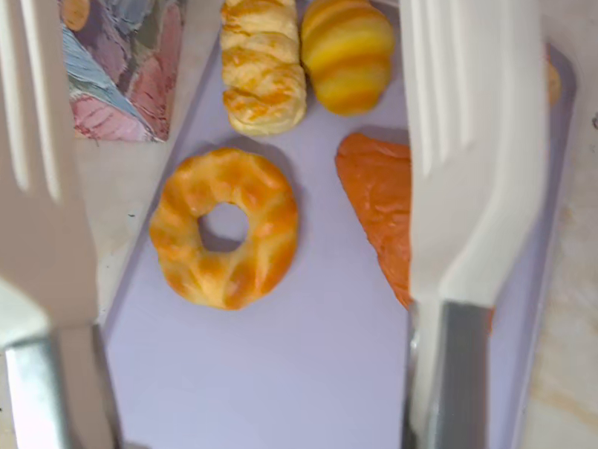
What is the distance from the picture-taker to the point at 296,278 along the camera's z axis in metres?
0.352

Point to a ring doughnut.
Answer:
[225, 230]

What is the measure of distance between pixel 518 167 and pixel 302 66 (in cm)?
31.6

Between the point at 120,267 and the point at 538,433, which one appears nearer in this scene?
the point at 538,433

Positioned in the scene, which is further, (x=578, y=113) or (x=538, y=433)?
(x=578, y=113)

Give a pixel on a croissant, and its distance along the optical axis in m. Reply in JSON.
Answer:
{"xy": [348, 55], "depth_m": 0.340}

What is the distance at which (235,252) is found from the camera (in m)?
0.338

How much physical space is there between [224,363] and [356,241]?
118mm

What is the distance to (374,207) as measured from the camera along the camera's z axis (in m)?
0.323

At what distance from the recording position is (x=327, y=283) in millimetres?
350

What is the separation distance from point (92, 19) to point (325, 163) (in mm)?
186

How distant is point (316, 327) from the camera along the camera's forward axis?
34.5cm

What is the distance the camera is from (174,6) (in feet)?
1.207

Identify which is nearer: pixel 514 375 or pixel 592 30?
pixel 514 375

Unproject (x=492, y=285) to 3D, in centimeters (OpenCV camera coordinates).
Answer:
(2.5, 0.7, 6.8)

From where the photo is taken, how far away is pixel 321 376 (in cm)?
33.8

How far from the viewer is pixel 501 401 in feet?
1.077

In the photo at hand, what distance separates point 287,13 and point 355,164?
0.384ft

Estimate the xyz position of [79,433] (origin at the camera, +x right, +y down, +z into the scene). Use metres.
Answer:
(-0.028, 0.024, 0.064)
